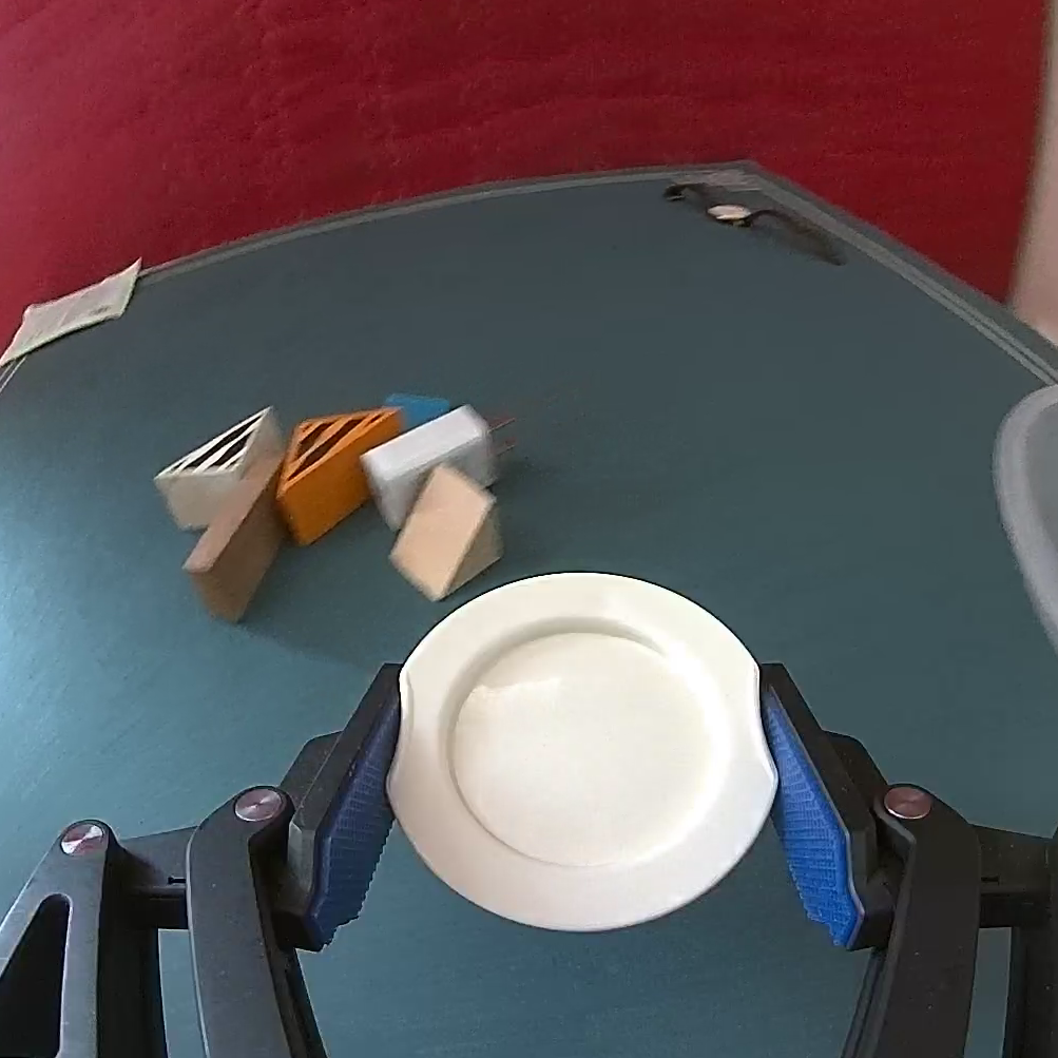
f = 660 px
the brown block located at x=453, y=537 measured width: 3.5 cm
more distant of the brown block located at x=453, y=537 / the small white plate located at x=581, y=770: the brown block
